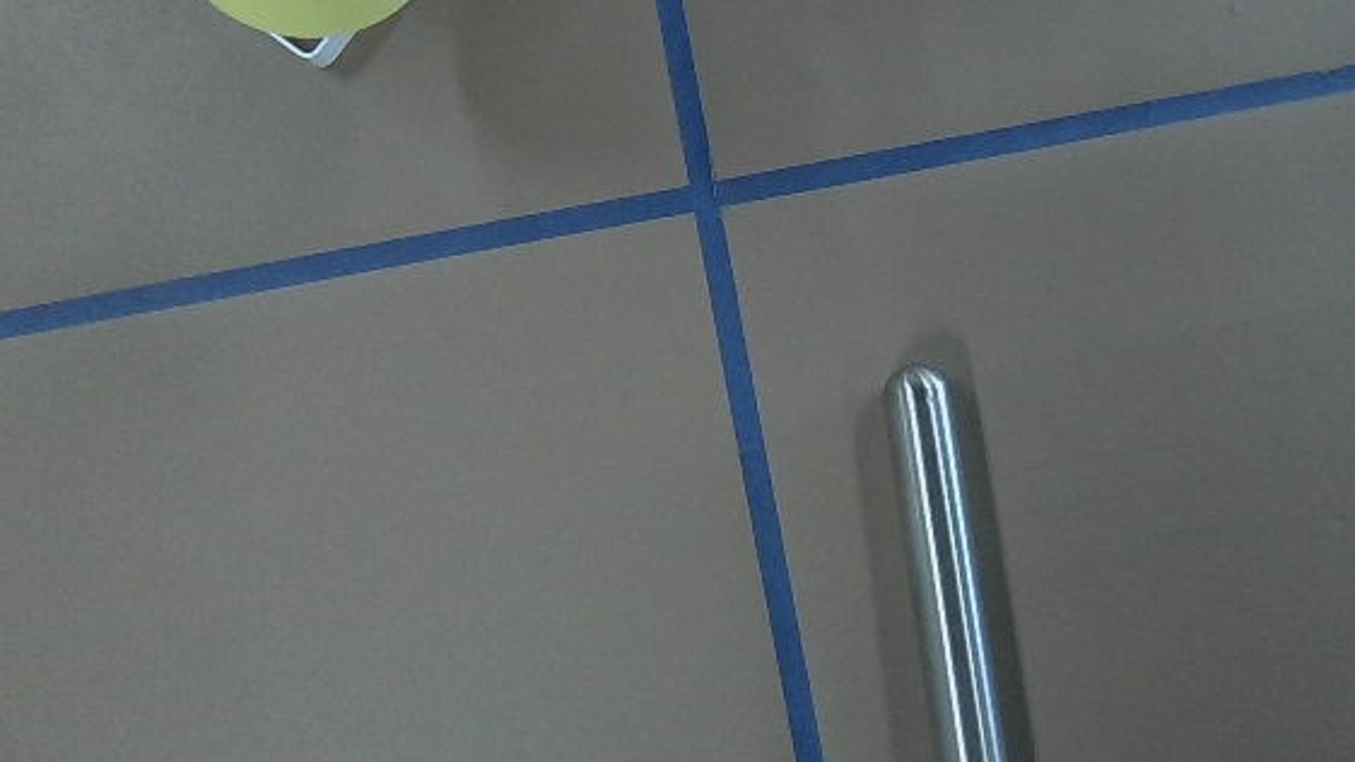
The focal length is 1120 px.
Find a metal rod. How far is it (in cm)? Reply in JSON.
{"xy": [946, 582], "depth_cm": 38.9}
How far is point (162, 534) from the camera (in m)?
0.401
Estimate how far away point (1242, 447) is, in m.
0.408
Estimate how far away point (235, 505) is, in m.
0.402
